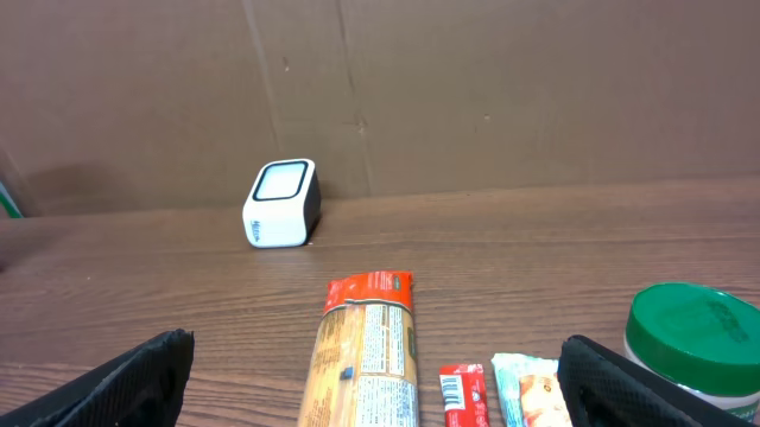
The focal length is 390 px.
Break down the path from the hand to the long orange-ended packet at column 360, row 393 into its three gripper-frame parts. (Unit: inches) Positive means right and up and forward.

(-0.5, -6.0, 4.6)

Is the green-lidded jar less than 20 in from the gripper's fingertips? Write 1 for yes and 0 for no.

1

